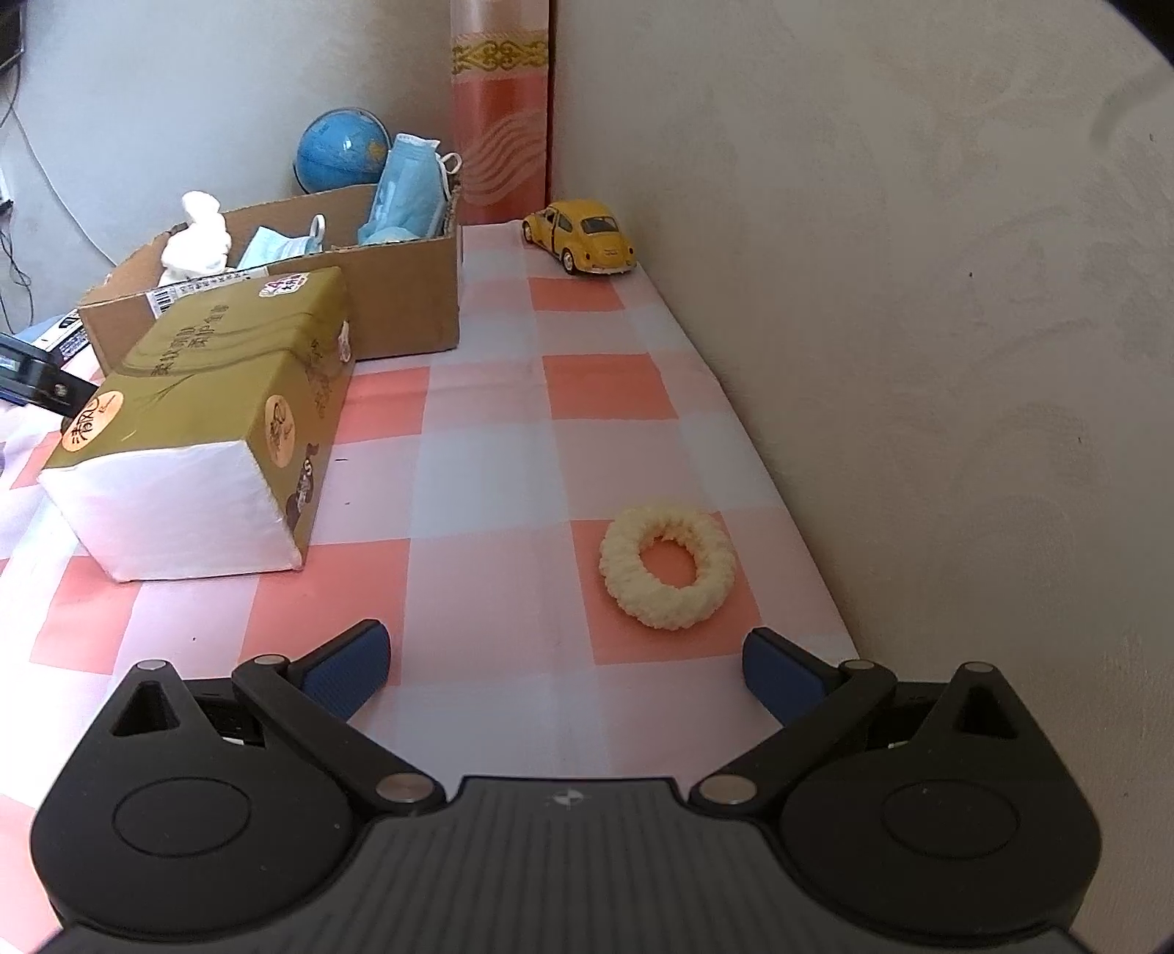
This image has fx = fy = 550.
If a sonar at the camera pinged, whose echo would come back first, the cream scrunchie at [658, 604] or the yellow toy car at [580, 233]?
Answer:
The cream scrunchie.
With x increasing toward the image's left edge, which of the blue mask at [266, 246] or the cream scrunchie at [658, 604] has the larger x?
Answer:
The blue mask.
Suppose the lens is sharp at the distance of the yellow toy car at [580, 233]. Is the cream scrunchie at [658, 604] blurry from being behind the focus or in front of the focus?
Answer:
In front of the focus.
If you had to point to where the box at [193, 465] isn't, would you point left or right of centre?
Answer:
Right.
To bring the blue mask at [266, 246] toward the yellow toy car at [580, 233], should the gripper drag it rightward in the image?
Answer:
Yes.
